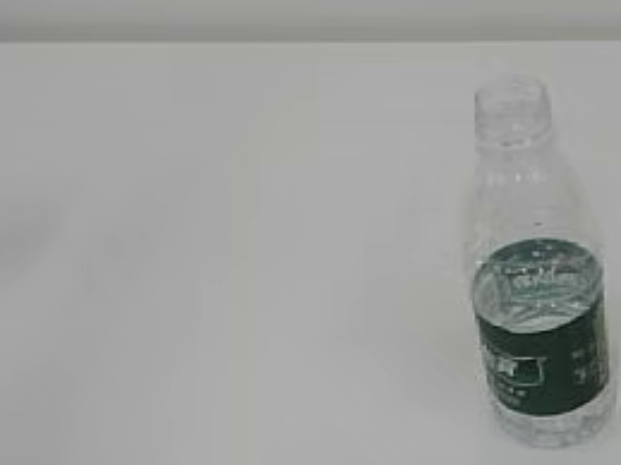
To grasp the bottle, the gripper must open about 57 mm.
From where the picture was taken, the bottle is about 477 mm away.
